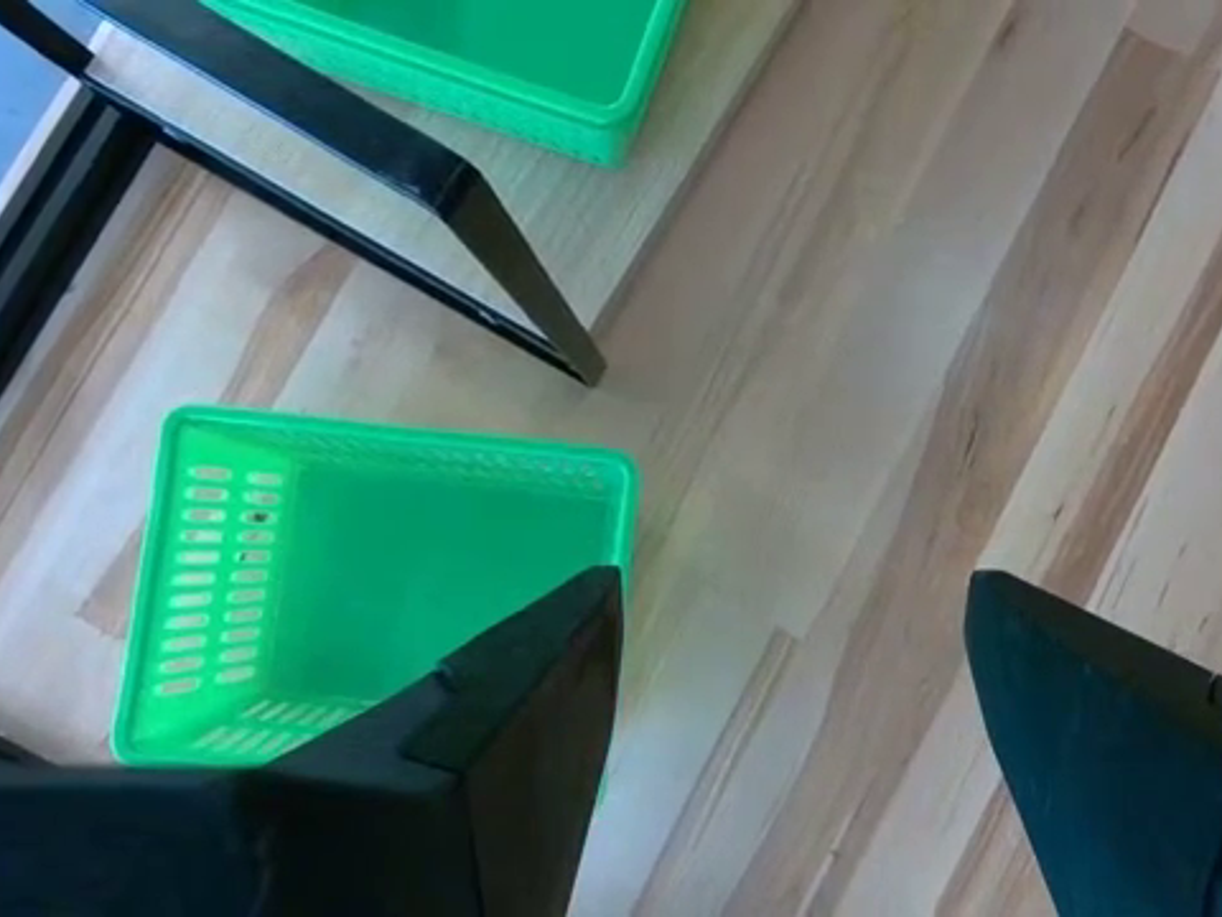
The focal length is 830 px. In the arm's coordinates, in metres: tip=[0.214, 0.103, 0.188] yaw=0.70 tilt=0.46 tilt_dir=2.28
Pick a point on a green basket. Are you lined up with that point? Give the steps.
Green basket: at (355, 538)
Going straight down, the gripper lands at: (769, 577)
Error right in the picture: about -0.157 m
Error up in the picture: about 0.016 m
Picture right, in the arm's axes = (cos(yaw), sin(yaw)) = (cos(0.70), sin(0.70)) = (0.765, 0.644)
Picture up, in the arm's axes = (-sin(yaw), cos(yaw)) = (-0.644, 0.765)
Move = error right * picture right + error up * picture up = -0.157 * (0.765, 0.644) + 0.016 * (-0.644, 0.765) = (-0.130, -0.089) m
Target = tip + move = (0.214, 0.103) + (-0.130, -0.089) = (0.084, 0.014) m
Distance to move = sqrt((-0.130)^2 + (-0.089)^2) = 0.158 m
Lined up (within 0.02 m)? 0.158 >= 0.02, so no
